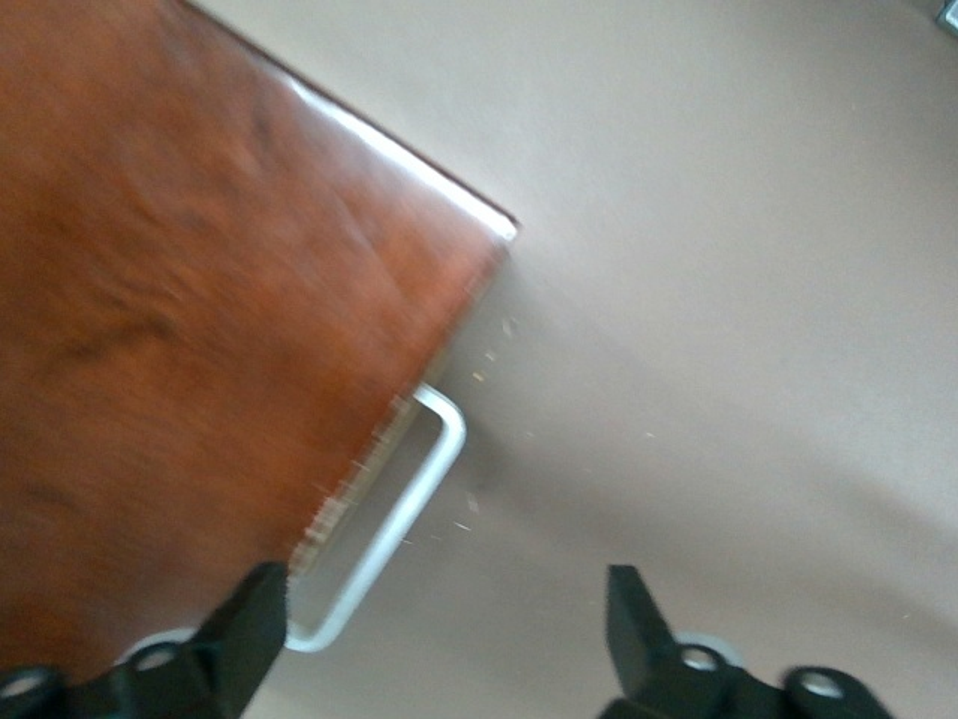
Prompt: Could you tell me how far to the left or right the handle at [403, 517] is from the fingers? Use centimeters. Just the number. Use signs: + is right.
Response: -3.8

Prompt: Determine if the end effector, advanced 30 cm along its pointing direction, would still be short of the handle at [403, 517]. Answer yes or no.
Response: No.

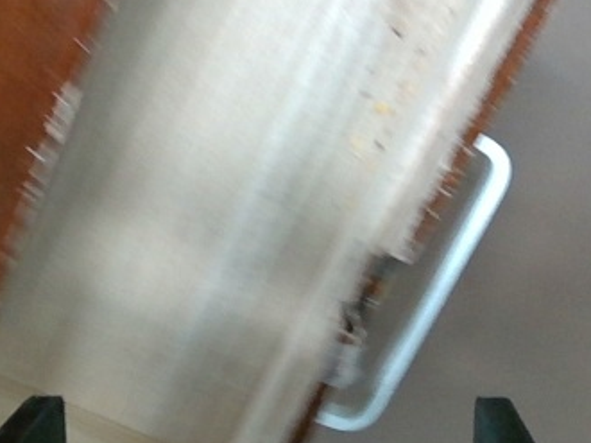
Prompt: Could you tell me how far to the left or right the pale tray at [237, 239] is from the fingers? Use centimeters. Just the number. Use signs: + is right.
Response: -3.1

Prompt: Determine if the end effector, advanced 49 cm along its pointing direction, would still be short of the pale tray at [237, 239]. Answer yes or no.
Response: No.

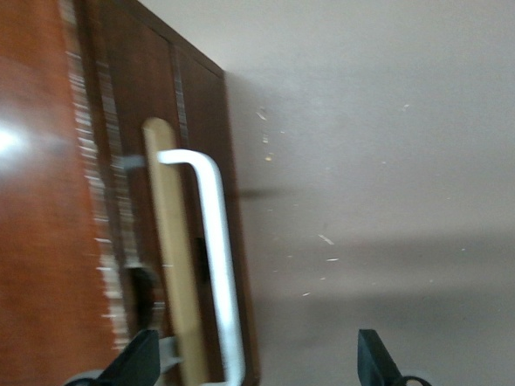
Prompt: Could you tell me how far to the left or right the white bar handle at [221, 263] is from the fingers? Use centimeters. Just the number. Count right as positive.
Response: -2.5

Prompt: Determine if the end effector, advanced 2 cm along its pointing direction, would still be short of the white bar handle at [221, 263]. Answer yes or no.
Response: Yes.

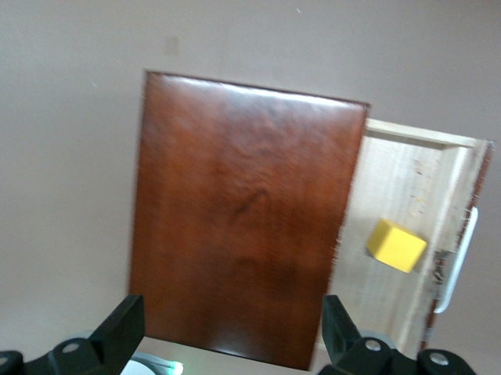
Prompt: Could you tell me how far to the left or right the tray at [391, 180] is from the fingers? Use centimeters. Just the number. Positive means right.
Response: +20.5

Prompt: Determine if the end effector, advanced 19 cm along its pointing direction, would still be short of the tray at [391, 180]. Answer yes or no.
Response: Yes.

